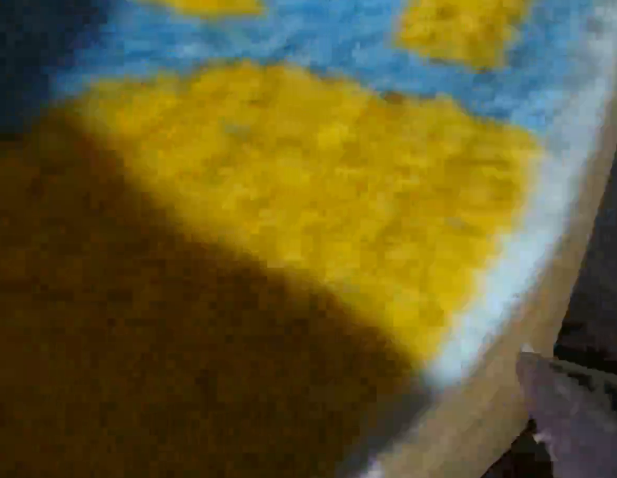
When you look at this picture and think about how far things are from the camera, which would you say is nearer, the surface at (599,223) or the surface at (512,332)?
surface at (512,332)
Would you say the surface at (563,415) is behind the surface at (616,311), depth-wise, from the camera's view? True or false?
False.
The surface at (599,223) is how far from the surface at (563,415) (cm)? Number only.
101.2
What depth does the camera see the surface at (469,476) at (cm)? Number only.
51.3
